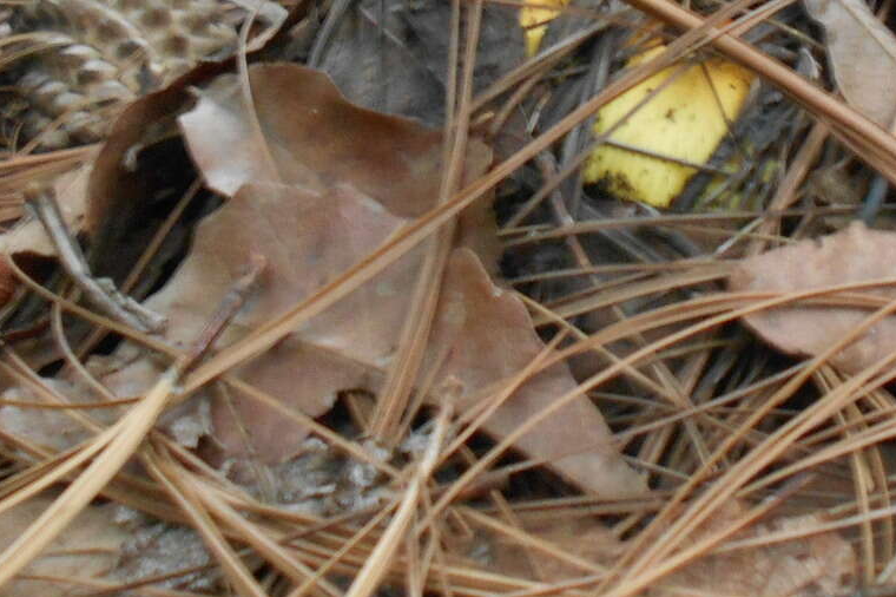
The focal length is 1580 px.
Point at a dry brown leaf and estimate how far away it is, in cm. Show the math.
Pixel: (361, 335)
Opposite edges: (183, 128), (637, 494)
Size in the image = √((637 − 183)² + (494 − 128)²) = 583 px
Physical size ≈ 10.1 cm
Distance from the camera = focal length × physical size / size in the image = 1580 × 10.1 / 583 = 27.4 cm
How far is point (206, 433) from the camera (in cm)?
25.4
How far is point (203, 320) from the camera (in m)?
0.269
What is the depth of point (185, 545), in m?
0.239
